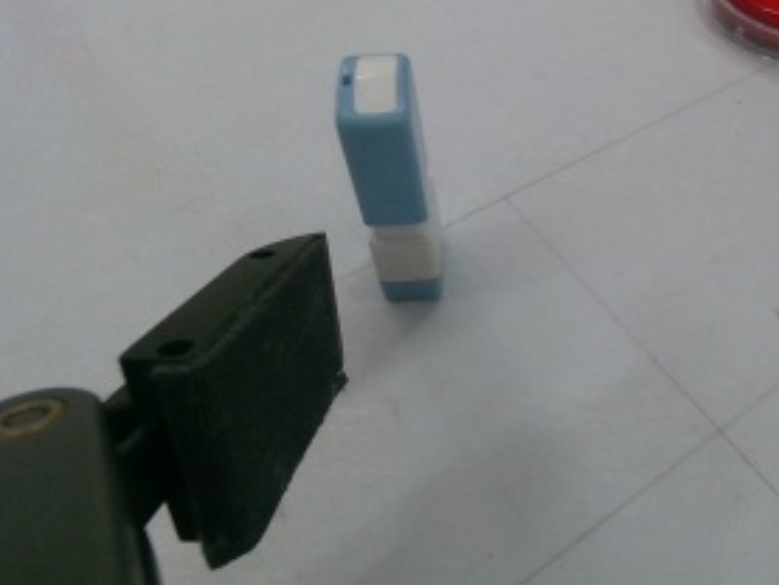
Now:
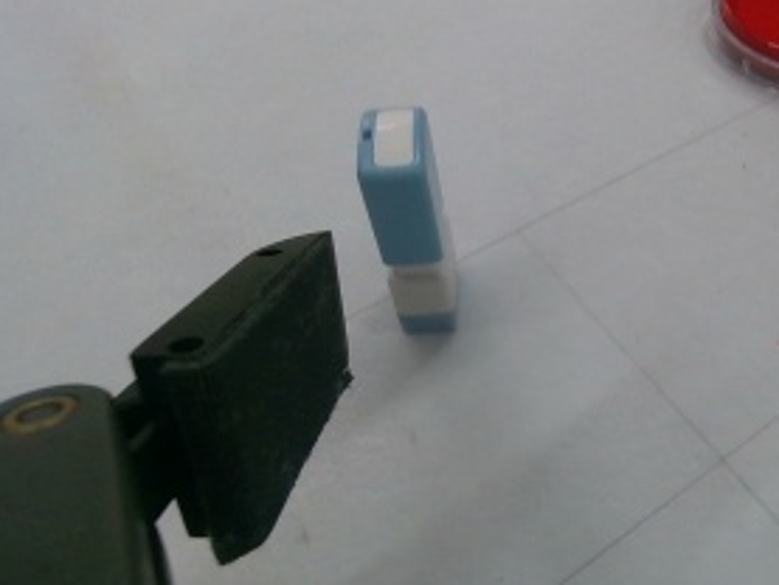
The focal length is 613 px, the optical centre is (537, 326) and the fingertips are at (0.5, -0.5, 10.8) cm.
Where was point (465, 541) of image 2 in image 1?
[451, 516]
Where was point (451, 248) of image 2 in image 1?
[436, 211]
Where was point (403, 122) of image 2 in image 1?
[386, 70]
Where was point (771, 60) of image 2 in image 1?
[766, 26]
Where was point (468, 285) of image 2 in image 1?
[454, 252]
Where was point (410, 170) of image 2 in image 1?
[393, 118]
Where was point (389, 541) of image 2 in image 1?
[371, 517]
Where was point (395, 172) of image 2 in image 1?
[377, 121]
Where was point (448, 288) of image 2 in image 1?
[433, 253]
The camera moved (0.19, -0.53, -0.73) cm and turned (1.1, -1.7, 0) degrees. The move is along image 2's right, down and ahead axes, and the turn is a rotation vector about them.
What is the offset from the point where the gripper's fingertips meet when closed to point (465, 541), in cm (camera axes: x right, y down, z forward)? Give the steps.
Same point in image 1: (451, 516)
Lens distortion: small
Corrected for the turn = (451, 516) rotated by (-1.1, 1.7, 0) degrees = (469, 528)
Parallax in y = 528 - 541 = -13 px
Pixels from centre = 528 - 326 = 202 px
Depth = (focal length * move down - pixels from centre * move ahead) / parallax = (613 * (-0.53) - 202 * (-0.73)) / (-13) = (-324.89 - (-147.46)) / (-13) = -177.43 / (-13) = 13.6 cm
Right of the camera = (x - centre x) * depth / focal length = (465 - 537) * 13.6 / 613 = -1.6 cm
Down from the camera = (y - centre y) * depth / focal length = (541 - 326) * 13.6 / 613 = 4.8 cm
Offset = (right, down, depth) - fingertips = (-1.6, 4.8, 13.6) - (0.5, -0.5, 10.8) = (-2.1, 5.3, 2.8) cm
If I closed now, would that point be between the fingertips? no
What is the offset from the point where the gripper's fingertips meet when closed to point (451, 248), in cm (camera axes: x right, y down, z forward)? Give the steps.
Same point in image 1: (436, 211)
Lens distortion: small
Corrected for the turn = (436, 211) rotated by (-1.1, 1.7, 0) degrees = (455, 224)
Parallax in y = 224 - 248 = -24 px
Pixels from centre = 224 - 326 = -102 px
Depth = (focal length * move down - pixels from centre * move ahead) / parallax = (613 * (-0.53) - (-102) * (-0.73)) / (-24) = (-324.89 - 74.46) / (-24) = -399.35 / (-24) = 16.6 cm
Right of the camera = (x - centre x) * depth / focal length = (451 - 537) * 16.6 / 613 = -2.3 cm
Down from the camera = (y - centre y) * depth / focal length = (248 - 326) * 16.6 / 613 = -2.1 cm
Offset = (right, down, depth) - fingertips = (-2.3, -2.1, 16.6) - (0.5, -0.5, 10.8) = (-2.8, -1.6, 5.8) cm
If I closed now, would that point be between the fingertips? no
